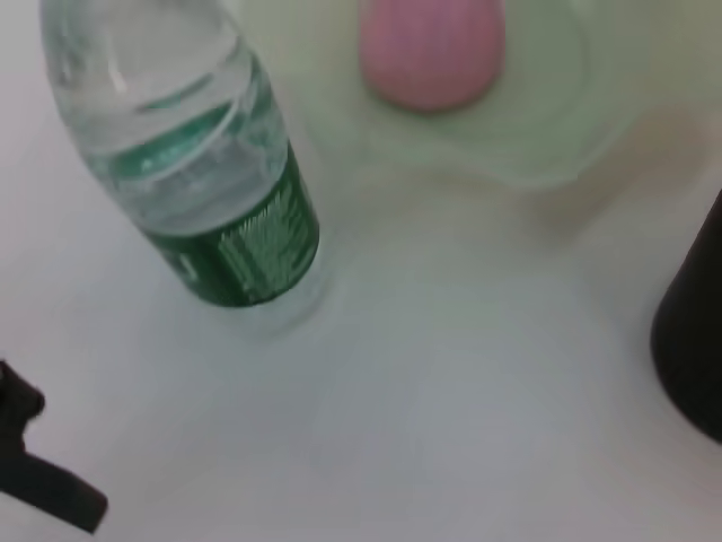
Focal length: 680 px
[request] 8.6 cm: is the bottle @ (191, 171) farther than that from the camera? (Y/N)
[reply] Y.
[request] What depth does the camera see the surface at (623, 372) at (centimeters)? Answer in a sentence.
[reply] Measured from the camera, the surface at (623, 372) is 25.1 cm away.
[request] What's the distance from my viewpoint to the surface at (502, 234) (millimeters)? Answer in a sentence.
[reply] The distance between the lens and the surface at (502, 234) is 285 mm.
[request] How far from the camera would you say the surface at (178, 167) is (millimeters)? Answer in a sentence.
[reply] The distance from the camera to the surface at (178, 167) is 191 mm.
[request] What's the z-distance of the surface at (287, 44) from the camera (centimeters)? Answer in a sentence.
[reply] Along the camera's viewing axis, the surface at (287, 44) is 35.5 cm out.
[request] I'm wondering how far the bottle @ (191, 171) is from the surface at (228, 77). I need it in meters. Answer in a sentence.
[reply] Going straight from the surface at (228, 77) to the bottle @ (191, 171) covers 0.028 m.
